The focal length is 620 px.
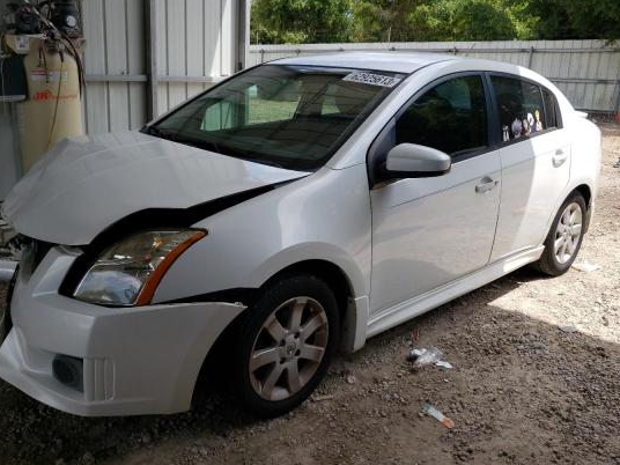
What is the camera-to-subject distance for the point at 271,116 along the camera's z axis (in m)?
3.46

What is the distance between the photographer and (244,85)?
12.5 ft

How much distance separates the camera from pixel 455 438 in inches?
111

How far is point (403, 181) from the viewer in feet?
10.1

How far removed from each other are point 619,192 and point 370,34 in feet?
91.1

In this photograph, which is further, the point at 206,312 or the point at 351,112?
the point at 351,112

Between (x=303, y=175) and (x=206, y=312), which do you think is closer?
(x=206, y=312)

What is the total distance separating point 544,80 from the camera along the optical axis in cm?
441

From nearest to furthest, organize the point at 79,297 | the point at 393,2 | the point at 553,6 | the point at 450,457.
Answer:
the point at 79,297, the point at 450,457, the point at 553,6, the point at 393,2

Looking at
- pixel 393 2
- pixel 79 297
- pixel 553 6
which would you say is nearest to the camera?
pixel 79 297

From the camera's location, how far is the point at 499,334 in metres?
3.85

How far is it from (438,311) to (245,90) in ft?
6.21

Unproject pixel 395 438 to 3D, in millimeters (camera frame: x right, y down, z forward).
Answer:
(376, 915, 2787)

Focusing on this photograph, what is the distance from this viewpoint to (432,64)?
344cm

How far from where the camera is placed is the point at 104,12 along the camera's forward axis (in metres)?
6.33

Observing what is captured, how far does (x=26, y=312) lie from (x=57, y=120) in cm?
329

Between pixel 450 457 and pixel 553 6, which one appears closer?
pixel 450 457

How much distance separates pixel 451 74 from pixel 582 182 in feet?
5.74

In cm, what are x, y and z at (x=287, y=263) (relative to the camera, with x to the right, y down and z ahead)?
(-9, 13, 257)

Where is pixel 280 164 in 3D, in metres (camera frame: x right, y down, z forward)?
(-0.14, -0.31, 2.86)

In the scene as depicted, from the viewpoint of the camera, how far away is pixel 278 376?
108 inches

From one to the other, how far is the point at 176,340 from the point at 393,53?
2.37 metres

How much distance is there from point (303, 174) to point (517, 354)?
5.85 feet
